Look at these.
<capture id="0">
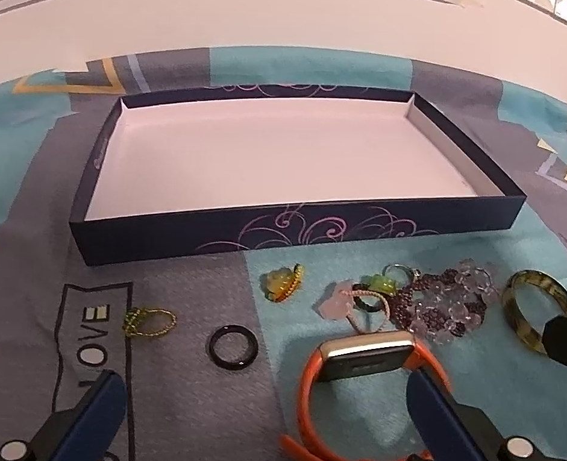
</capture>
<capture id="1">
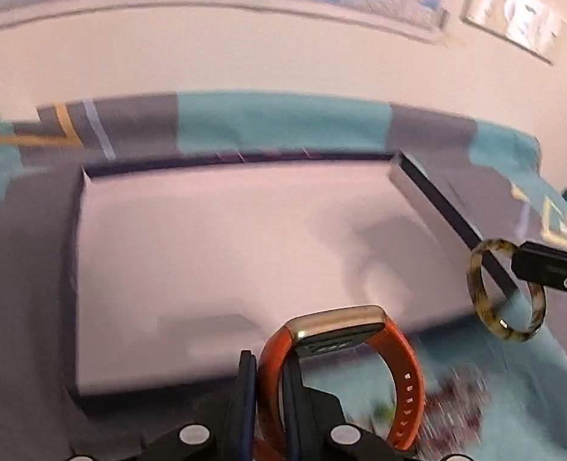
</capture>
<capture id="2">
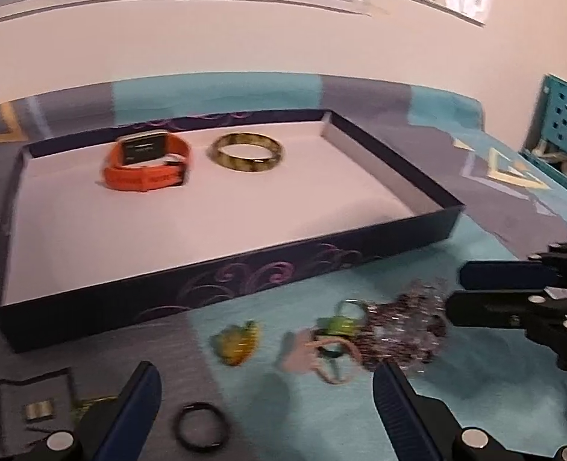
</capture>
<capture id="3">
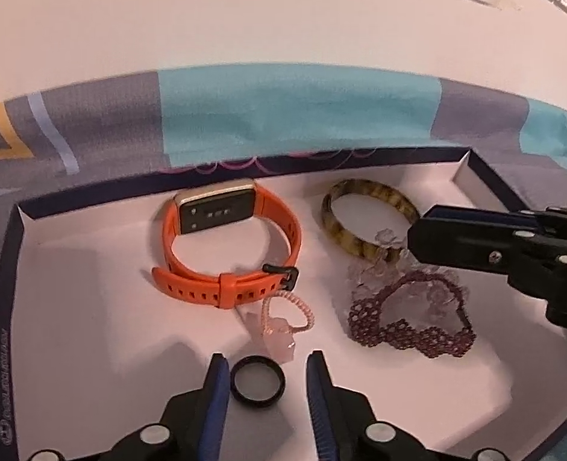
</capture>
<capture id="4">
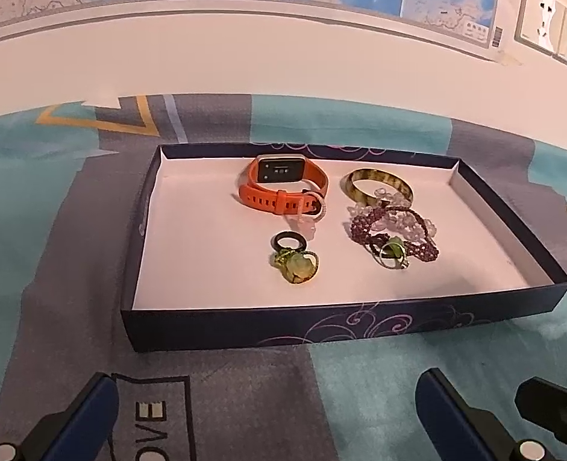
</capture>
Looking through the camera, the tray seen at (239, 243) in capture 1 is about 26 cm away.
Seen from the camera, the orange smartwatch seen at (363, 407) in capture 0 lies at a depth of 14 cm.
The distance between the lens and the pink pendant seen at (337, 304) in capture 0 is 18 cm.
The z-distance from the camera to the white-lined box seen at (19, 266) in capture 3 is 14 cm.
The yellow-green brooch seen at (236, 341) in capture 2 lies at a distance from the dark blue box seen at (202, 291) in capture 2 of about 3 cm.
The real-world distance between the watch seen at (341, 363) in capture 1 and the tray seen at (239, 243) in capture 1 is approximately 11 cm.
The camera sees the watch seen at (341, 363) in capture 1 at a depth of 20 cm.
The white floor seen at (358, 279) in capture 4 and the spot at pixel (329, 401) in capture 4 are 9 cm apart.
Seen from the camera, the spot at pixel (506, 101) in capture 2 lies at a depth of 67 cm.
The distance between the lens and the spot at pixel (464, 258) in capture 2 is 25 cm.
